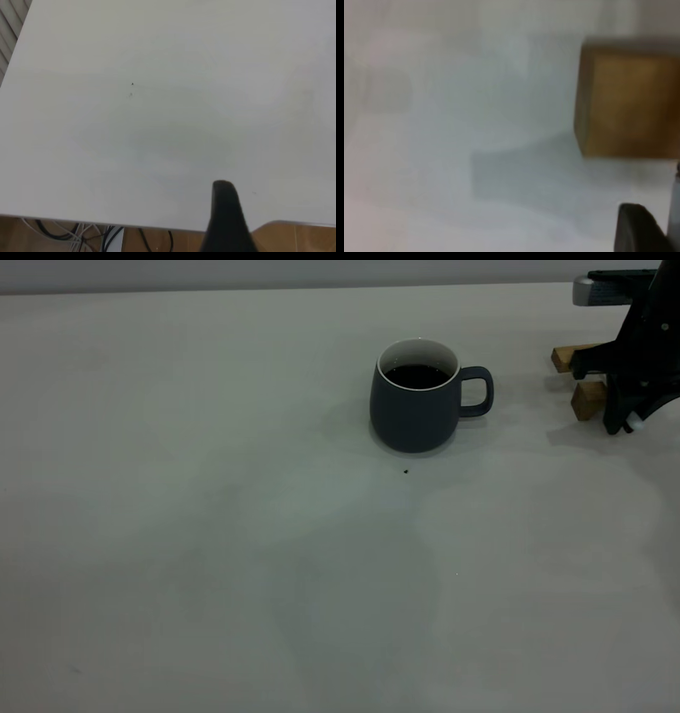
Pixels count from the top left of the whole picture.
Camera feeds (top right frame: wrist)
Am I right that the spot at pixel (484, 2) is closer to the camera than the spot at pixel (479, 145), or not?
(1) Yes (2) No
1
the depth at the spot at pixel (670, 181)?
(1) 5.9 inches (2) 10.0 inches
1
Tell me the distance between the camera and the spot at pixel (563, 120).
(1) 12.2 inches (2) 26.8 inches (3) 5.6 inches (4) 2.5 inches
3
